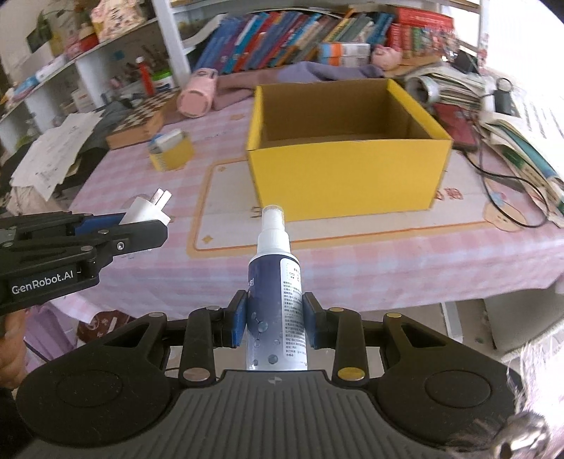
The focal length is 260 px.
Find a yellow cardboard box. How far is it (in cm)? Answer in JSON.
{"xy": [347, 176], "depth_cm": 28.9}
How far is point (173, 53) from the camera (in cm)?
59.0
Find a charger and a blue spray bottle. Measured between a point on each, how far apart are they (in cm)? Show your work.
Charger: pixel (146, 210), depth ≈ 16.4 cm
Blue spray bottle: pixel (275, 293), depth ≈ 12.9 cm
Offset in the image plane ≈ 9.8 cm
Depth offset = 16.4 - 12.9 = 3.5 cm
Distance = sqrt(offset in the image plane^2 + depth offset^2) = sqrt(9.8^2 + 3.5^2) = 10.4 cm
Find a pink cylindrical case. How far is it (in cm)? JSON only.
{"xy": [197, 93], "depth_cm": 56.0}
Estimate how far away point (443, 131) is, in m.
0.25
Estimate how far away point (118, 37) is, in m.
0.55
